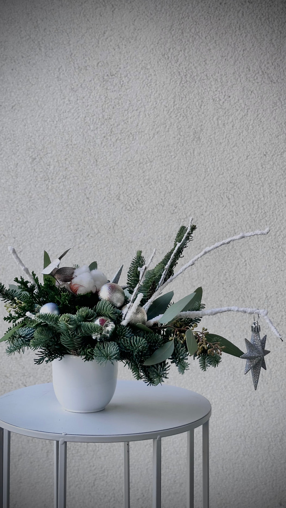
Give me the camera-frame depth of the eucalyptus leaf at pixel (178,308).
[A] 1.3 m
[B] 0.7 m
A
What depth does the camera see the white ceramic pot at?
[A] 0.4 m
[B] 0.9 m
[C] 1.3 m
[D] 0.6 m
C
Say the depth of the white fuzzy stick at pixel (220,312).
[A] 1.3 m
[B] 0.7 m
A
